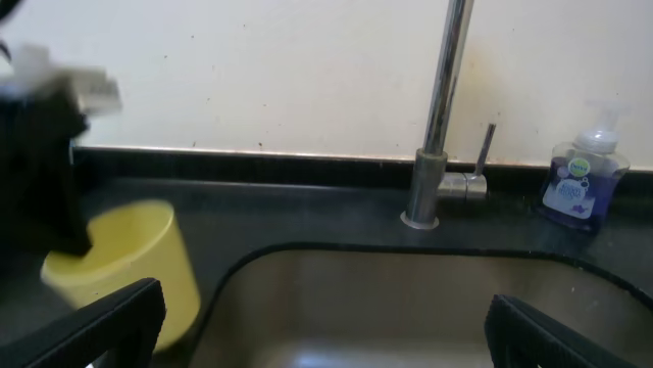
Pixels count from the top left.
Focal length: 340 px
**Question:** Does nudging the faucet on its left side, as the camera sees it, move it closer or farther, relative to the soap bottle at column 588, row 170?
**Answer:** closer

**Question:** After turning this image 90 degrees to the left, is the faucet in the top or bottom half?
**Answer:** top

**Question:** To slide the soap bottle at column 588, row 170 toward the centre of the photo, which side of it should you push on, left or right?
**Answer:** right

